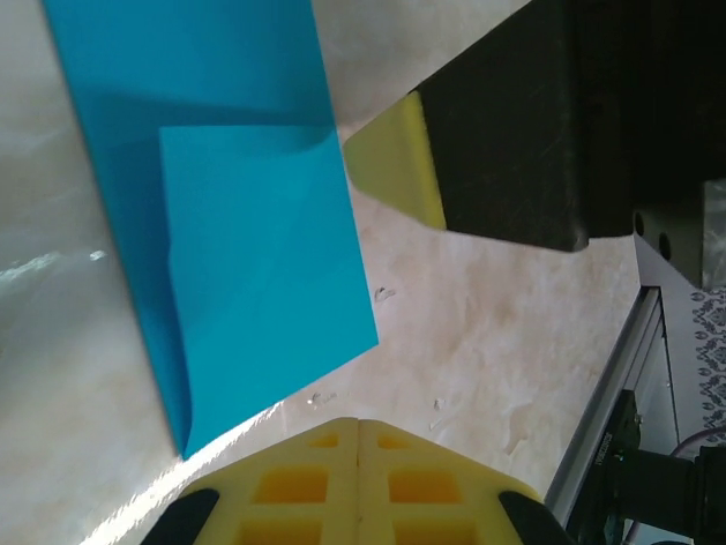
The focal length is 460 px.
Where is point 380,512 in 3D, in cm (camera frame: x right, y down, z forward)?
(0.2, 3.1, 5.9)

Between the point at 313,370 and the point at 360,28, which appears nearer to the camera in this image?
the point at 313,370

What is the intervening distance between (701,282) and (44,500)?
15.0 cm

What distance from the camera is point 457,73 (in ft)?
0.302

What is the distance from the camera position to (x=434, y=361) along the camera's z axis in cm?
23.1

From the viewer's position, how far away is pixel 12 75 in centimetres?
10.6

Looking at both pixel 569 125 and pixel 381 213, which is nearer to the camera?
pixel 569 125

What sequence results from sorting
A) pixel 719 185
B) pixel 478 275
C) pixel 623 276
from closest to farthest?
pixel 719 185 → pixel 478 275 → pixel 623 276

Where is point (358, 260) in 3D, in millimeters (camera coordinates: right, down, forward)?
(-2, -5, 192)

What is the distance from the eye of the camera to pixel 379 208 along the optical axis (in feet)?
0.663

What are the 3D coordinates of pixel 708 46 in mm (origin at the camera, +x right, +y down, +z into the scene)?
(52, -34, 69)

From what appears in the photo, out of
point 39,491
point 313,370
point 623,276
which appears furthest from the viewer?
point 623,276

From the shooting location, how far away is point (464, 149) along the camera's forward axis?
0.318 feet

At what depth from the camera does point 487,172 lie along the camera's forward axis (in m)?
0.097

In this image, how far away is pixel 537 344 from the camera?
32.6cm

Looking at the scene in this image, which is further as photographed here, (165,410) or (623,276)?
(623,276)

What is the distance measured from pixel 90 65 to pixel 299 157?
7.2cm

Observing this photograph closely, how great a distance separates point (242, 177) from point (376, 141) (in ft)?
0.189

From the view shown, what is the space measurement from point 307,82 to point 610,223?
0.122 meters

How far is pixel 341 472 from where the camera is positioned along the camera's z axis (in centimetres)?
6.9

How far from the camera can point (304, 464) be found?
0.071 meters

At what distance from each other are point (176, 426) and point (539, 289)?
0.889ft

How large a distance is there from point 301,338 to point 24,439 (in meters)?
0.087
